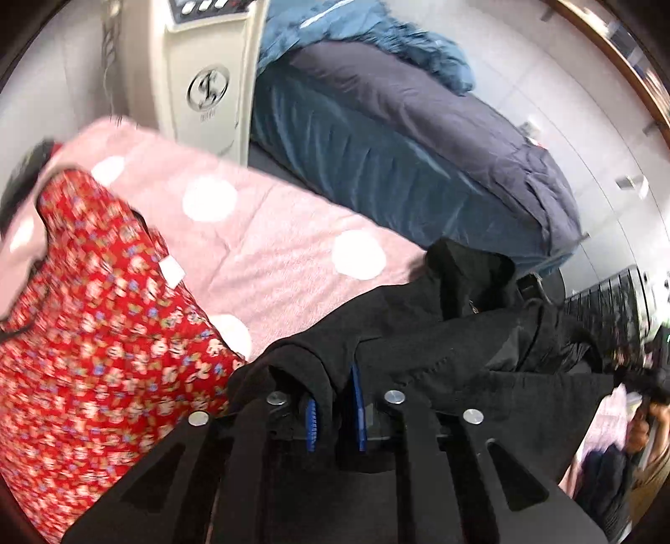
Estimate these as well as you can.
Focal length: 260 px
The surface at 330,90 closer than the surface at 175,357?
A. Yes B. No
B
The surface at 113,304 closer than the surface at 181,118?
A. Yes B. No
A
The surface at 492,158 closer than the surface at 462,227?
A. Yes B. No
A
How far apart are the surface at 330,90 and the surface at 462,227 in real space, point to point?
A. 68.0 cm B. 46.7 cm C. 99.0 cm
A
Let me check the distance from the surface at 113,304 to the surface at 175,357.
A. 13.4 cm B. 5.3 cm C. 8.5 cm
B
Could you work out the distance between the surface at 181,118 and the surface at 492,158?
A. 89.8 cm B. 179.2 cm C. 357.5 cm
A
I'd like the distance from the camera to the surface at 526,121.
A. 8.5 cm B. 89.1 cm C. 18.7 cm D. 40.8 cm
B
